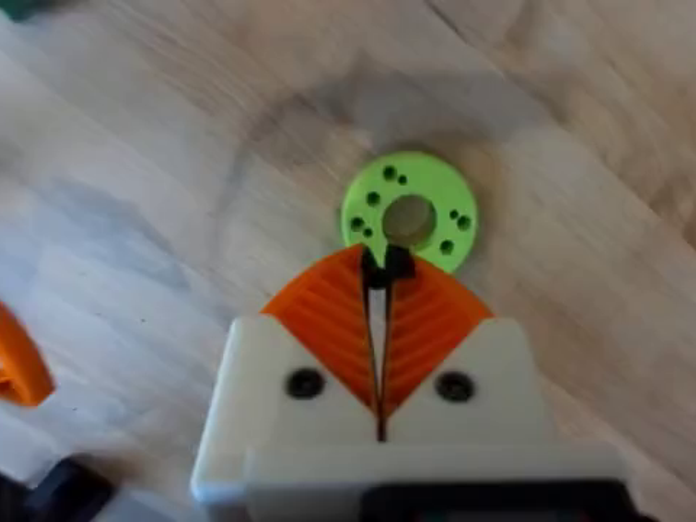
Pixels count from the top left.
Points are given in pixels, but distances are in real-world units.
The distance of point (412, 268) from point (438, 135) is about 19.1 centimetres.
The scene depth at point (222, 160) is 34.6 centimetres.
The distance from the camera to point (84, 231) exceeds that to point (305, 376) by 21.0 centimetres.
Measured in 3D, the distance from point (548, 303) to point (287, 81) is 23.7 centimetres.
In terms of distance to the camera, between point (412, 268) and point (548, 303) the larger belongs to point (548, 303).
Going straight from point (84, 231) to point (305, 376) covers 26.9 centimetres.
